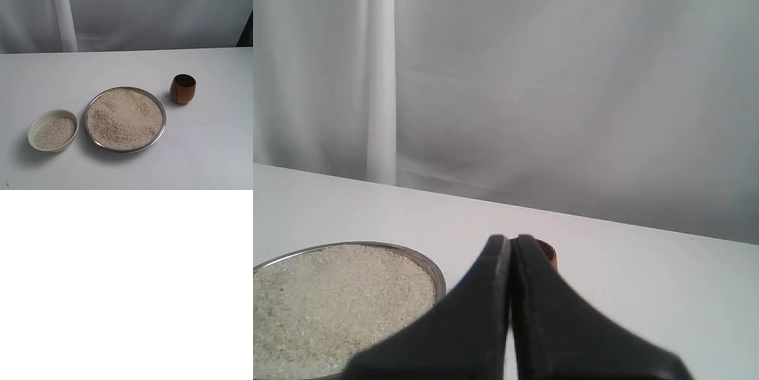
Between the spot at [309, 179] and the steel plate seen at [428, 268], the one closer to the camera is the steel plate seen at [428, 268].
Along the camera's viewing axis, the spot at [657, 314] is 18.6 inches out.
The spot at [293, 120] lies at roughly 38.5 inches from the camera.
Along the camera's viewing axis, the spot at [442, 25] is 31.8 inches out.
Between the spot at [266, 142] and the spot at [293, 120], the distance is 4.6 inches.
The distance between the lens and the spot at [363, 303] is 16.9 inches.
